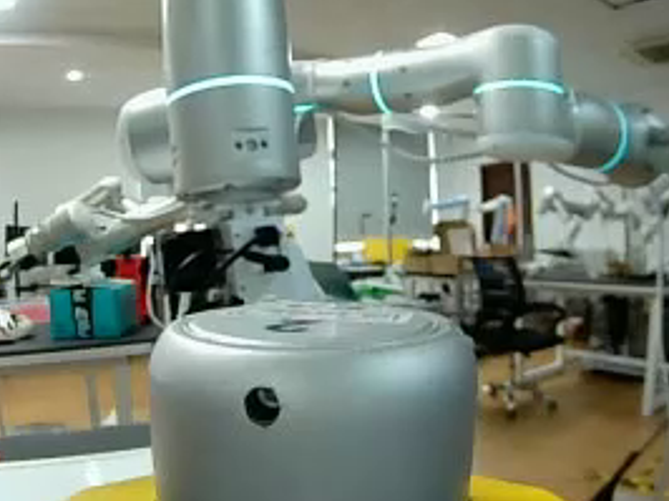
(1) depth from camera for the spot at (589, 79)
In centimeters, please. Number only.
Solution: 462.3
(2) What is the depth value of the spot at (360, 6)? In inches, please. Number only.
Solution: 133.5
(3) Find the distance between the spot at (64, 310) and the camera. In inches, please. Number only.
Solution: 57.2
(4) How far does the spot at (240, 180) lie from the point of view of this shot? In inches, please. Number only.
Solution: 14.0
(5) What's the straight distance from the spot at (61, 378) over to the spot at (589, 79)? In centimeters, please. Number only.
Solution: 534.8
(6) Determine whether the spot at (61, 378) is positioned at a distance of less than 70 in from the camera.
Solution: No.
